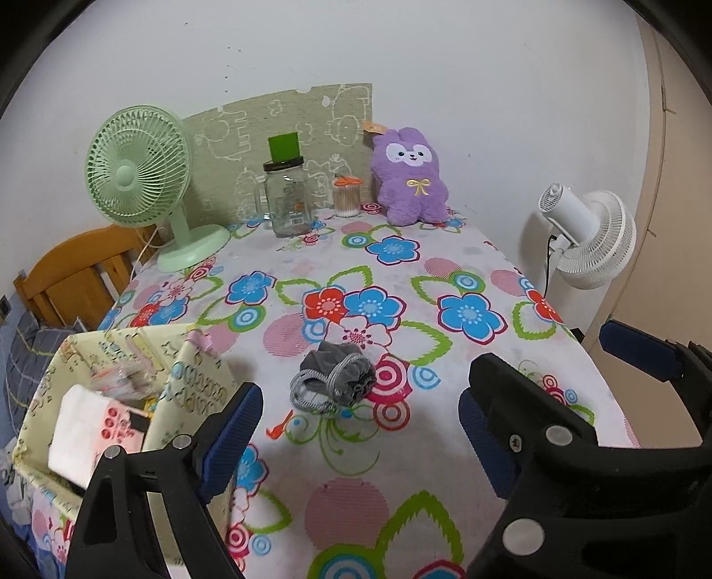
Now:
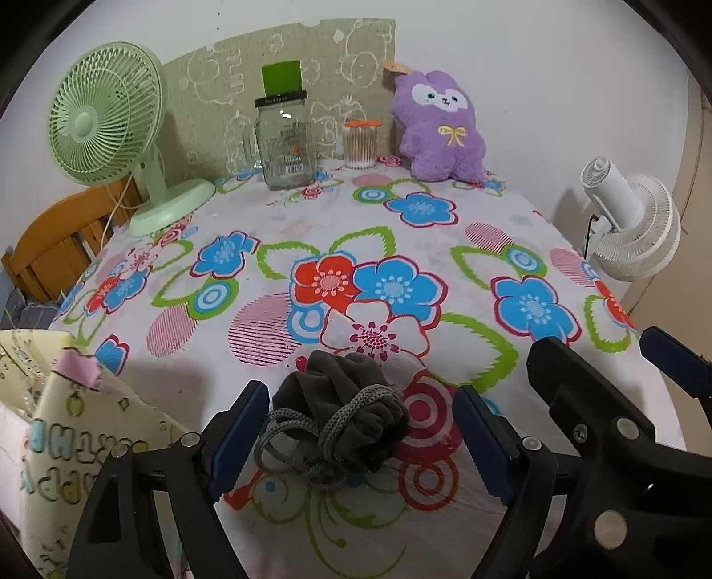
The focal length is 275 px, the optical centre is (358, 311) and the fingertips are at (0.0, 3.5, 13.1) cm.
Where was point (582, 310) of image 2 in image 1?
[511, 312]
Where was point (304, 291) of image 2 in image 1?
[311, 312]
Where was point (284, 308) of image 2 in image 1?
[299, 323]
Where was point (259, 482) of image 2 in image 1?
[290, 420]
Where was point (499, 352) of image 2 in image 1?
[439, 342]
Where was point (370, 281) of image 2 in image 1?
[355, 304]
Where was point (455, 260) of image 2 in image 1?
[414, 286]
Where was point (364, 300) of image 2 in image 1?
[351, 316]
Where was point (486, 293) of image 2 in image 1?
[433, 306]
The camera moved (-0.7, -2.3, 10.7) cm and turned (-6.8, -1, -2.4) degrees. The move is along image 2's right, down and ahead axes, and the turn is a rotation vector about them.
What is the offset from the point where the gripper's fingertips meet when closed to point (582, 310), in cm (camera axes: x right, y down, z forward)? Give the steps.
In image 1: (511, 312)
Lens distortion: too large to triangulate
Depth ≈ 17.8 cm
Right of the camera ≈ 19.3 cm
Down from the camera ≈ -0.1 cm
Offset = (right, down, depth) − fingertips = (19.3, -0.1, 17.8) − (0.0, 3.5, 13.1) = (19.3, -3.6, 4.7) cm
Between the fingers? no
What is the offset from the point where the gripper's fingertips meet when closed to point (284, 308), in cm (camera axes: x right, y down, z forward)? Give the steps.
In image 1: (299, 323)
Lens distortion: small
Without the rotation = (299, 323) rotated by (6.8, 1, 2.4) degrees = (304, 288)
Shift in x = 304 − 284 = 20 px
Pixels from centre = 304 − 358 = -54 px
Depth = (focal length × move right − pixels from centre × move ahead) ÷ shift = (275 × (-0.7) − (-54) × 10.7) ÷ 20 = (-192.5 − (-577.8)) ÷ 20 = 385.3 ÷ 20 = 19.3 cm
Right of the camera ≈ -5.4 cm
Down from the camera ≈ -0.2 cm
Offset = (right, down, depth) − fingertips = (-5.4, -0.2, 19.3) − (0.0, 3.5, 13.1) = (-5.4, -3.7, 6.2) cm
Between the fingers? no
